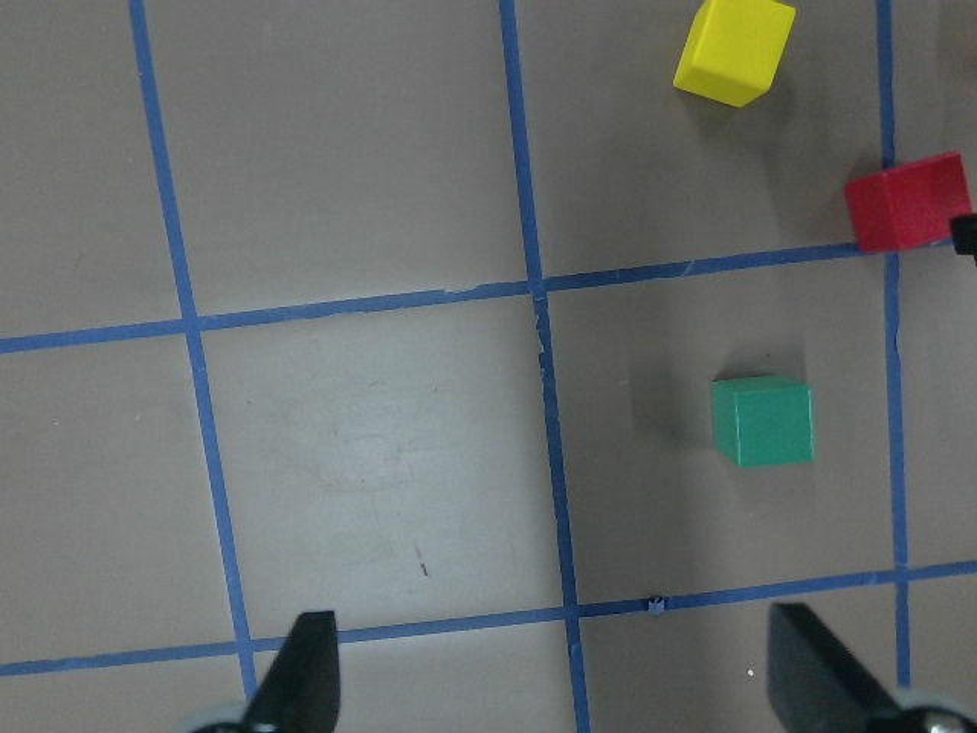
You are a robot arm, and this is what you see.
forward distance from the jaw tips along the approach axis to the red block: 0.286 m
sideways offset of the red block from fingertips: 0.235 m to the right
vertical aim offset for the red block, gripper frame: 0.125 m up
